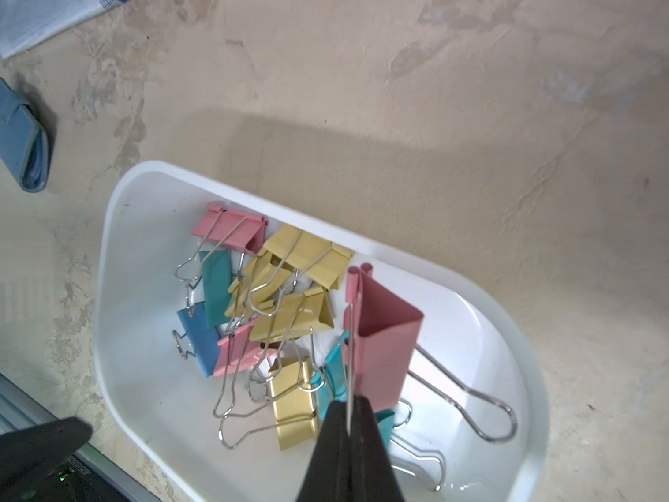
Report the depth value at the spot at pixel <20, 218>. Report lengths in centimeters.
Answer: 39.2
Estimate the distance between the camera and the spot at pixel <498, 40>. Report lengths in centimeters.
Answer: 14.5
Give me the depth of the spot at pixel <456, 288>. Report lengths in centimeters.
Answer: 10.1
